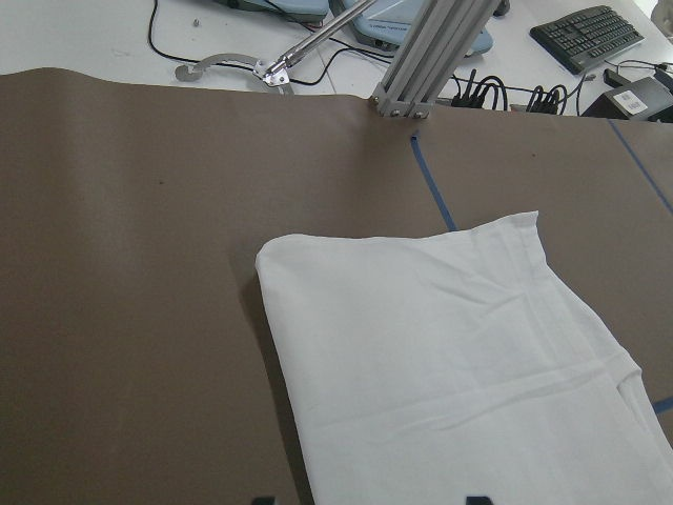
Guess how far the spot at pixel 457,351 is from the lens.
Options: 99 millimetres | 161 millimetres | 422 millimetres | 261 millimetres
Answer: 422 millimetres
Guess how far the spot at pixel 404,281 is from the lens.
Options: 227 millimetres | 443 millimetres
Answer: 443 millimetres
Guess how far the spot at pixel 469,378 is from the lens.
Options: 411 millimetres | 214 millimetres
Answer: 411 millimetres
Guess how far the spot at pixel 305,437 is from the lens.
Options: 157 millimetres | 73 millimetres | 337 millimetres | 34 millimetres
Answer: 337 millimetres
